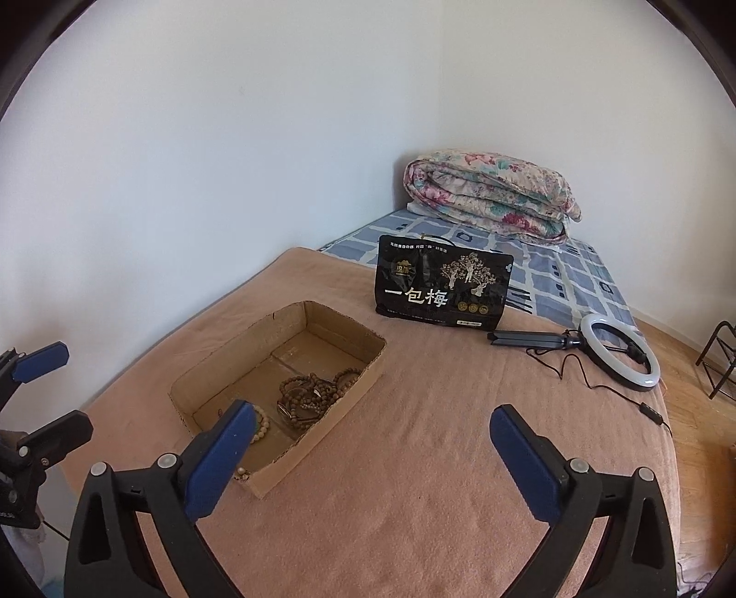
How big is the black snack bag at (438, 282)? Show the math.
Physical size ≈ 23.9 cm
Endpoints: (374, 273), (507, 292)
Apparent size = sqrt((507 - 374)^2 + (292 - 273)^2) = 134 px
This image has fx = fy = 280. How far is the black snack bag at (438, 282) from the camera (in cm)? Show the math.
Depth = focal length * physical size / apparent size = 280 * 23.9 / 134 = 49.9 cm
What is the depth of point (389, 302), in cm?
51.9
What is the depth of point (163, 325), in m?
0.45
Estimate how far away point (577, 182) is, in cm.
108.3
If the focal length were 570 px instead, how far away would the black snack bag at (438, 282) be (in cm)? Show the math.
Depth = focal length * physical size / apparent size = 570 * 23.9 / 134 = 101.7 cm
